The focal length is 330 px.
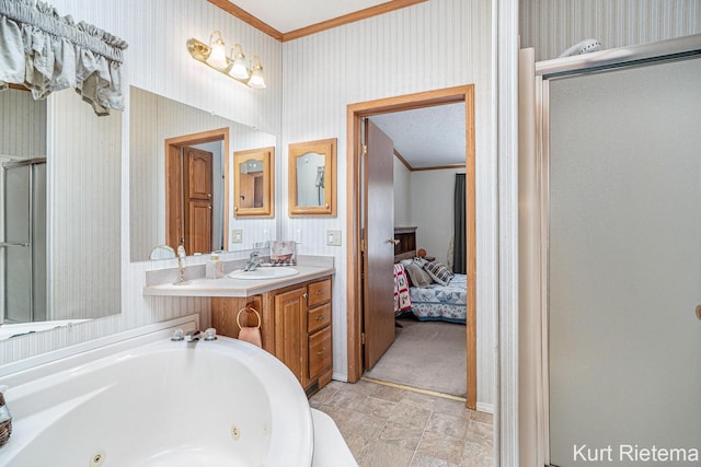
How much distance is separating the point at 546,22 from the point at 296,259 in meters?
2.20

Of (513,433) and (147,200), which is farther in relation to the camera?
(147,200)

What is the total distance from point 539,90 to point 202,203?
192 cm

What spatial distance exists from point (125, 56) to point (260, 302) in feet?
4.71

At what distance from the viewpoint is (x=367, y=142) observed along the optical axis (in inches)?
103

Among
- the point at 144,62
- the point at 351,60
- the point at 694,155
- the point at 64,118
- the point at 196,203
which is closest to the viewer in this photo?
the point at 694,155

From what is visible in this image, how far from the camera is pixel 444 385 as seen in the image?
7.77 feet

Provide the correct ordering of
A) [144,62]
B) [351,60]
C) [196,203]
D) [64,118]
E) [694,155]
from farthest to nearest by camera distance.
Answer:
1. [351,60]
2. [196,203]
3. [144,62]
4. [64,118]
5. [694,155]

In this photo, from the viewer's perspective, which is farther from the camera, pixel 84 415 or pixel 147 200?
pixel 147 200

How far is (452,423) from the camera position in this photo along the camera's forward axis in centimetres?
192

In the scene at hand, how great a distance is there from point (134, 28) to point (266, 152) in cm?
109

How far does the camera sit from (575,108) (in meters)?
1.32

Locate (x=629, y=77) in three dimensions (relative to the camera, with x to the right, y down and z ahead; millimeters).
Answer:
(1071, -602, 1251)

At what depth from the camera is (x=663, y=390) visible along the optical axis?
1.22 m

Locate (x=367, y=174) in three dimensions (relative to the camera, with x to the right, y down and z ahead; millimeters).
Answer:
(135, -471, 2590)

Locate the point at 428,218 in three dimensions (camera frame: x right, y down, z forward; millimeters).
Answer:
(1492, -292, 6203)

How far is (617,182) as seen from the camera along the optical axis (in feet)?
4.16

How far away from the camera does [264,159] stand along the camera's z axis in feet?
8.38

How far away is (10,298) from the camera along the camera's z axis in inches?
49.9

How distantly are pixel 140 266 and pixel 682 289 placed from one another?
2361 millimetres

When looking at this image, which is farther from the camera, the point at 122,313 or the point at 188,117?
the point at 188,117

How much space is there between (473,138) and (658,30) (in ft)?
3.15

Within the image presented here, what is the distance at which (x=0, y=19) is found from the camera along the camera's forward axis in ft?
3.95
